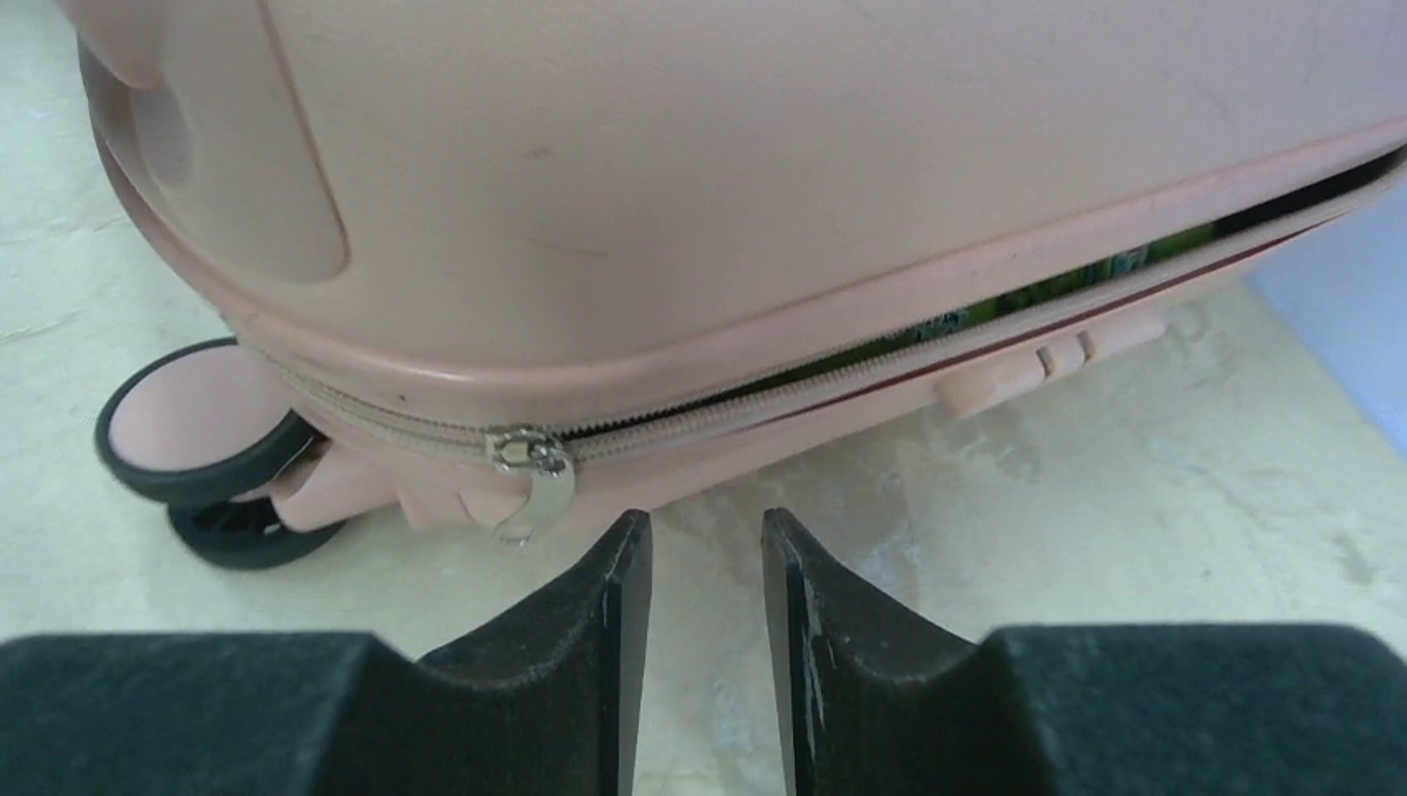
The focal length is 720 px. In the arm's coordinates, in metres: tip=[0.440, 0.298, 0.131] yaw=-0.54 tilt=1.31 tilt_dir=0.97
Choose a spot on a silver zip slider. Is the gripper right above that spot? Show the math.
Silver zip slider: at (525, 451)
Where the gripper would land: (645, 638)
Gap right in the image ≈ -0.036 m
Gap up in the image ≈ 0.010 m
Image right, in the arm's axes = (cos(yaw), sin(yaw)) = (cos(-0.54), sin(-0.54)) = (0.858, -0.514)
Image up, in the arm's axes = (-sin(yaw), cos(yaw)) = (0.514, 0.858)
Move = gap right * image right + gap up * image up = -0.036 * (0.858, -0.514) + 0.010 * (0.514, 0.858) = (-0.026, 0.027) m
Goal = tip + move = (0.440, 0.298) + (-0.026, 0.027) = (0.414, 0.325) m
Length of the move = sqrt((-0.026)^2 + 0.027^2) = 0.037 m
Lined up (within 0.02 m)? 0.037 >= 0.02, so no
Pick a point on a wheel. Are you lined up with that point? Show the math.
Wheel: at (236, 534)
Where the gripper would land: (645, 638)
Gap right in the image ≈ -0.124 m
Gap up in the image ≈ 0.021 m
Image right, in the arm's axes = (cos(yaw), sin(yaw)) = (cos(-0.54), sin(-0.54)) = (0.858, -0.514)
Image up, in the arm's axes = (-sin(yaw), cos(yaw)) = (0.514, 0.858)
Move = gap right * image right + gap up * image up = -0.124 * (0.858, -0.514) + 0.021 * (0.514, 0.858) = (-0.096, 0.082) m
Goal = tip + move = (0.440, 0.298) + (-0.096, 0.082) = (0.344, 0.380) m
Length of the move = sqrt((-0.096)^2 + 0.082^2) = 0.126 m
Lined up (within 0.02 m)? 0.126 >= 0.02, so no
